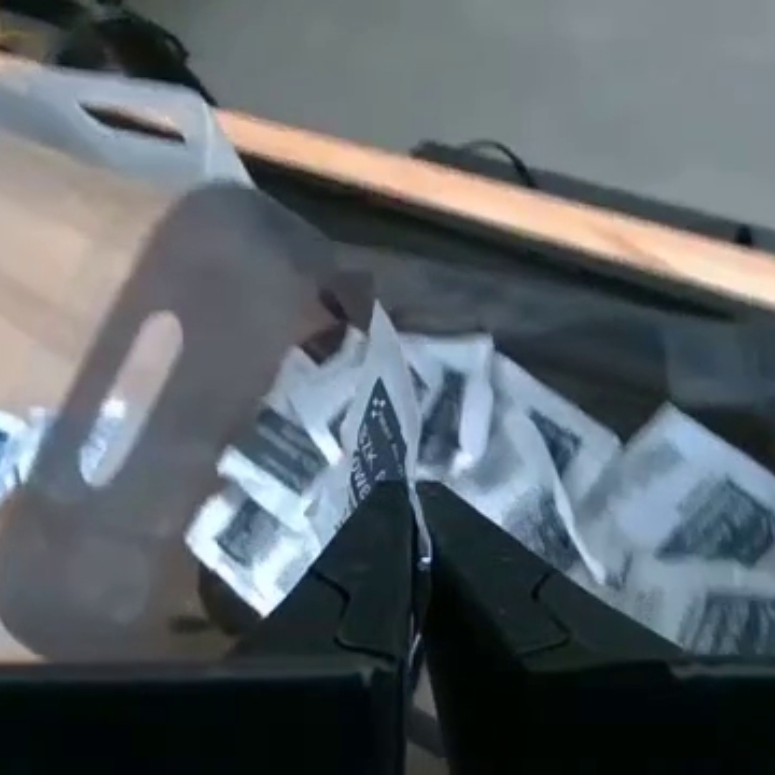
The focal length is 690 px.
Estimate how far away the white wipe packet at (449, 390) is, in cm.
22.1
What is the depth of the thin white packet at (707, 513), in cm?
19.6
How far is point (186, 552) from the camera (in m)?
0.247
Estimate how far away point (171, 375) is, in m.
0.222
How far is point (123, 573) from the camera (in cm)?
21.7
